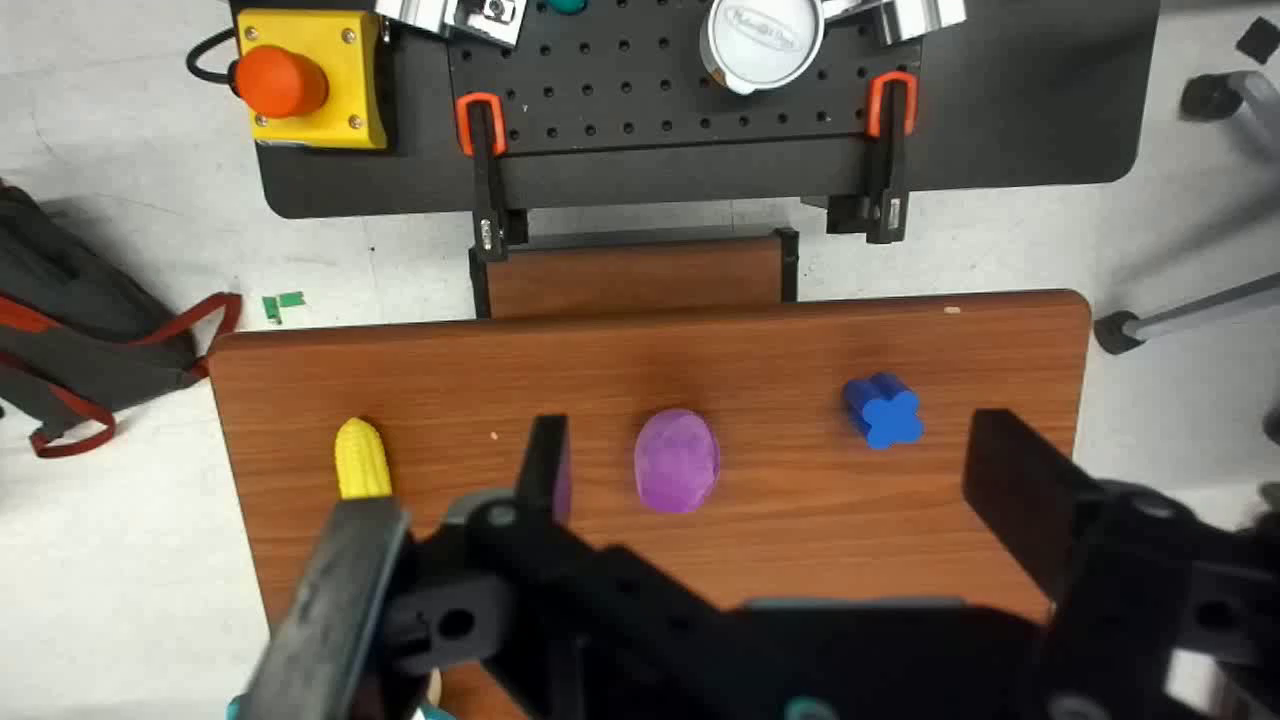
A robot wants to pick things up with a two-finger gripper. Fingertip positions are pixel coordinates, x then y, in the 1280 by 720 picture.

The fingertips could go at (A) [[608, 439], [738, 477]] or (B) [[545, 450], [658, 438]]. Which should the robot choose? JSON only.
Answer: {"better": "A", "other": "finger_hits_object"}

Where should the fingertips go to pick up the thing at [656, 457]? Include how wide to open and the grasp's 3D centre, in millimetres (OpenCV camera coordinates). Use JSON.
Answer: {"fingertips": [[620, 462], [732, 449]], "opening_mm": 74, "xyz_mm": [22, 62, 481]}

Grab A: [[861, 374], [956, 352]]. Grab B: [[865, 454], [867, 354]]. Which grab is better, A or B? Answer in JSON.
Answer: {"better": "B", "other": "finger_hits_object"}

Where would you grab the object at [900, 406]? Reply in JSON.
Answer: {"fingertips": [[841, 455], [908, 345]]}

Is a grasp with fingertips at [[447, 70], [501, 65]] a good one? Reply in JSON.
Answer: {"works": false, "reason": "misses"}

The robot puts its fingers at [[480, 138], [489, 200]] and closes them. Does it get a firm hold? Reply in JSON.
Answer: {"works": false, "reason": "too_narrow"}

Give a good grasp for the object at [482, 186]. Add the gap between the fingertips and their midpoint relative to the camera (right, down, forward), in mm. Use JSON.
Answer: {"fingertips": [[460, 180], [512, 177]], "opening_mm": 32, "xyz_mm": [-97, -114, 457]}

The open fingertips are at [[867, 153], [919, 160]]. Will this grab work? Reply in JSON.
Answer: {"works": true}

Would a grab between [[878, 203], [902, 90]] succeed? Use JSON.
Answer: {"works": false, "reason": "too_narrow"}

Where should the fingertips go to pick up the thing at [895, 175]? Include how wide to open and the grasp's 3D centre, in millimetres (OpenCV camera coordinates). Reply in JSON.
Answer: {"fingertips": [[851, 144], [925, 140]], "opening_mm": 46, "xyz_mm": [152, -135, 453]}

